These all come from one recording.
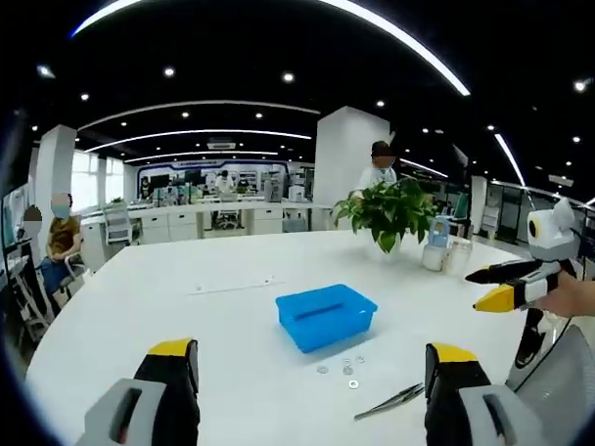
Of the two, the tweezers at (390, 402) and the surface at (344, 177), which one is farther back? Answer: surface at (344, 177)
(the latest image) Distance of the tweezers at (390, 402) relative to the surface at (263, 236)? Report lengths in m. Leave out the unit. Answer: 0.961
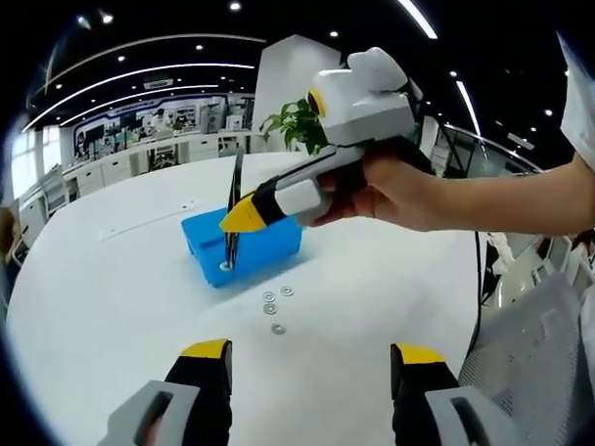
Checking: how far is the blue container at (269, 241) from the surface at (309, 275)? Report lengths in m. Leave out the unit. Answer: 0.075
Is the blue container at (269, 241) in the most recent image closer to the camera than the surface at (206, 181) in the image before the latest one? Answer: yes
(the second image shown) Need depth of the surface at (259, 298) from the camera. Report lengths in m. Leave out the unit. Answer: 0.242
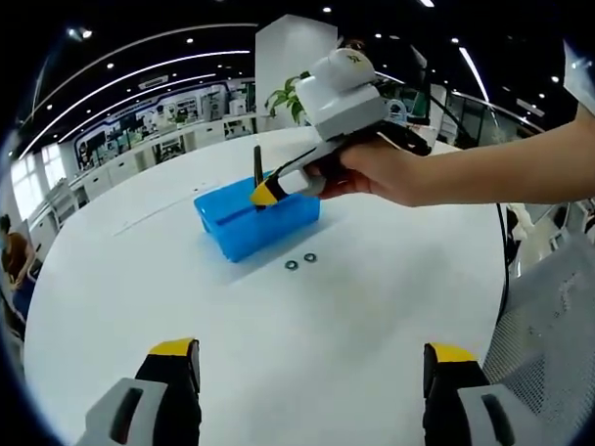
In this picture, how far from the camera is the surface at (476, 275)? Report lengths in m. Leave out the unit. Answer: 0.204
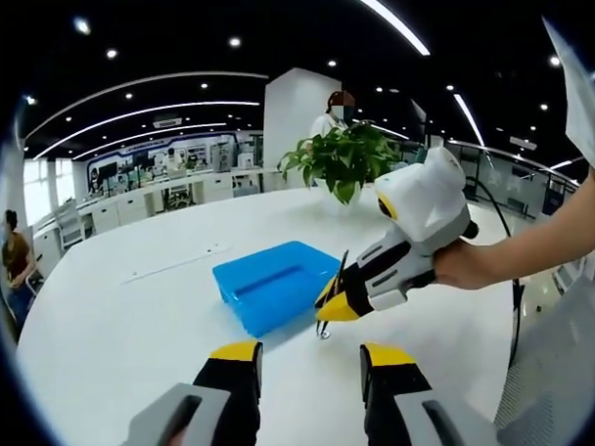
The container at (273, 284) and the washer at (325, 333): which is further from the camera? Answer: container
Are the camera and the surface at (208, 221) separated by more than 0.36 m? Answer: yes
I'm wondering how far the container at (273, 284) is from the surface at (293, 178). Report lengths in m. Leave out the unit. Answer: 2.406
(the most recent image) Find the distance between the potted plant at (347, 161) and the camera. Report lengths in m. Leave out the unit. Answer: 0.534
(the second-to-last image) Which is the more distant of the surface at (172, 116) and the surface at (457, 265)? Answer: surface at (172, 116)
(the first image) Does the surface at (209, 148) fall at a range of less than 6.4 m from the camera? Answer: yes
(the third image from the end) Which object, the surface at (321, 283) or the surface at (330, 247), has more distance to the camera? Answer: surface at (330, 247)
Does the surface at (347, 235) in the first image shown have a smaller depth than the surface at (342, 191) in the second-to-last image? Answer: no
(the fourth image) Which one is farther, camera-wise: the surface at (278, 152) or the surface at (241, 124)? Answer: surface at (241, 124)
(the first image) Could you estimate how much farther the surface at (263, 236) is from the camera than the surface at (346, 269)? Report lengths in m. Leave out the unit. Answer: 0.403
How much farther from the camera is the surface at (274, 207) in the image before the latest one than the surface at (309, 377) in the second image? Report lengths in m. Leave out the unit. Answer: 0.099
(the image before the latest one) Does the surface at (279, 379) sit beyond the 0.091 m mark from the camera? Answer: yes
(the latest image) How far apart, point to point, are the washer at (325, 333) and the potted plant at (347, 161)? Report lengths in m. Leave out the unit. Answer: 0.442
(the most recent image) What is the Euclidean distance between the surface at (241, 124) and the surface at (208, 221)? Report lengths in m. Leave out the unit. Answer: 4.969
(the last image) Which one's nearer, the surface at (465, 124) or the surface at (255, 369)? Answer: surface at (255, 369)
